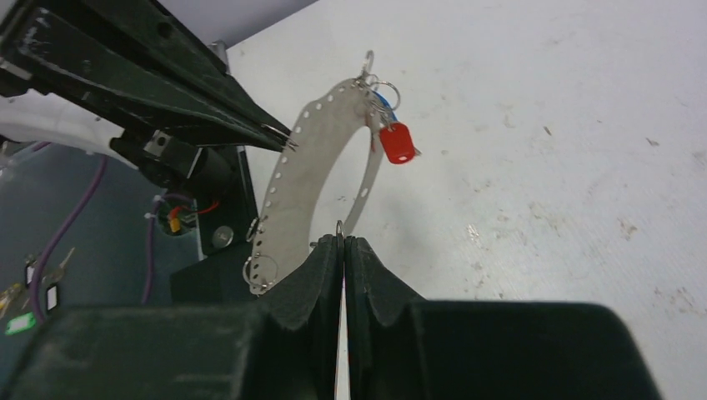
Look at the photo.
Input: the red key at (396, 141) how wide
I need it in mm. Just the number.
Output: 21
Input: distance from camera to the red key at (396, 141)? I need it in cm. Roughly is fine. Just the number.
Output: 25
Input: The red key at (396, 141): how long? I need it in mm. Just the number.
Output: 30
